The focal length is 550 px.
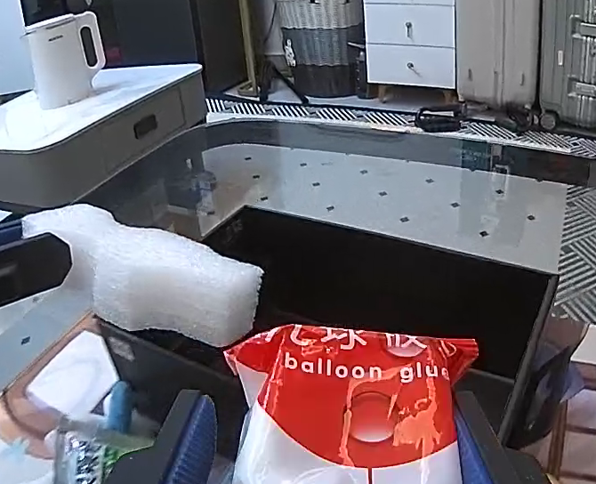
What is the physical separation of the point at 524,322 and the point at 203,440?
0.188 meters

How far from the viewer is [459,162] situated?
535mm

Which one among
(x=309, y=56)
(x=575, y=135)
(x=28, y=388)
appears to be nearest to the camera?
(x=28, y=388)

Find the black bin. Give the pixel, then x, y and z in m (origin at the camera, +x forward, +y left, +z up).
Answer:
[390, 268], at (0.273, -0.047, -0.013)

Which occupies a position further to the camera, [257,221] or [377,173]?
[377,173]

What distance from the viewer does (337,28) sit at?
79.30 inches

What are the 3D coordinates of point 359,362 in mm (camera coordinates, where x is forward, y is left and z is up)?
(113, -13, -25)

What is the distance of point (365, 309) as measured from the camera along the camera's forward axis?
0.292m

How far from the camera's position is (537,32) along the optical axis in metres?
1.625

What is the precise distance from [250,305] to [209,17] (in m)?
2.297

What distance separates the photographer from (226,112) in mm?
2171

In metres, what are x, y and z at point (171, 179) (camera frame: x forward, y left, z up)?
(0.569, 0.135, 0.067)

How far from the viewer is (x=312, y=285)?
0.303 meters

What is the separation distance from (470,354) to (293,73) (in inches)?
90.04

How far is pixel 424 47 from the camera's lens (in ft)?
6.106

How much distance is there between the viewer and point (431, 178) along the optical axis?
1.672 feet

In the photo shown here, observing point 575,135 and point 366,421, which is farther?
point 575,135

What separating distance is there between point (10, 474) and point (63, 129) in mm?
990
